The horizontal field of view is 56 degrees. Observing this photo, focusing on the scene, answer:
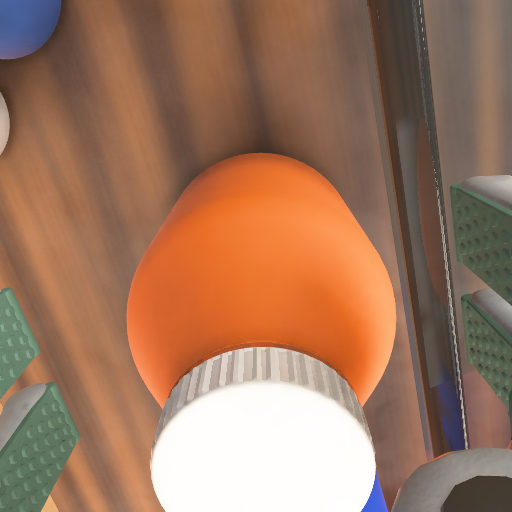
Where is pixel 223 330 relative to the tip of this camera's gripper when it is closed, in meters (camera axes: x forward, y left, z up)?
(0.011, 0.007, -0.004)

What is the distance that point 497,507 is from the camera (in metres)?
0.036

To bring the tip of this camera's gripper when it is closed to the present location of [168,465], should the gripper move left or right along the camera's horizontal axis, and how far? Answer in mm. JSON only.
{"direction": "left", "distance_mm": 19}

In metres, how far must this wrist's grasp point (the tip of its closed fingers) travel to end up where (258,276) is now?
0.024

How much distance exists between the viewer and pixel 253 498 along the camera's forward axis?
0.409ft

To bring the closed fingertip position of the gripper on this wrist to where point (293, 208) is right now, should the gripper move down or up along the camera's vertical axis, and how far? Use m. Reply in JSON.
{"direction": "up", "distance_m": 0.035}

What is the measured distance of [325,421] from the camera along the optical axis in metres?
0.116

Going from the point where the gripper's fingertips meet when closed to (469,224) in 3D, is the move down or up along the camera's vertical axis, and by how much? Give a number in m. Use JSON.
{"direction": "up", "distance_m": 0.025}

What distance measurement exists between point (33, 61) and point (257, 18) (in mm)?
121

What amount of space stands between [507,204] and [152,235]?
0.740ft

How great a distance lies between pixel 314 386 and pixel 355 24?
8.02 inches

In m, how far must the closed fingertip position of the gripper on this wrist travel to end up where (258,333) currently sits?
0.010

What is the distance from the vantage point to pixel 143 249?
0.292 m

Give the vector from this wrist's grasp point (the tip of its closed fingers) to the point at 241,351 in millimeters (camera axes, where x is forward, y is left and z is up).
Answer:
(-3, 1, -7)

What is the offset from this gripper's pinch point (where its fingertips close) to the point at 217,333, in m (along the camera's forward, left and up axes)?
(0.012, 0.008, -0.005)

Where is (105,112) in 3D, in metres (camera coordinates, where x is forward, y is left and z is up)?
(0.263, 0.083, 0.079)

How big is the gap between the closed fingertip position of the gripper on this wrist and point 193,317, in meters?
0.026

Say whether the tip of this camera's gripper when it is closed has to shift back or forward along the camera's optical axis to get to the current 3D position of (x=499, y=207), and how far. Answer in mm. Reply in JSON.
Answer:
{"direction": "back", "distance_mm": 35}

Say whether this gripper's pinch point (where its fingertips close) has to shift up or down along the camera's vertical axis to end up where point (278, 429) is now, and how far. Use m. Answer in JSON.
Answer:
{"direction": "down", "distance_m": 0.024}

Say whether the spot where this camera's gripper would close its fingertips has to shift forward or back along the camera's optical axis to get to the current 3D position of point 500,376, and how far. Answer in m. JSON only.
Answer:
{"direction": "back", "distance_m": 0.019}
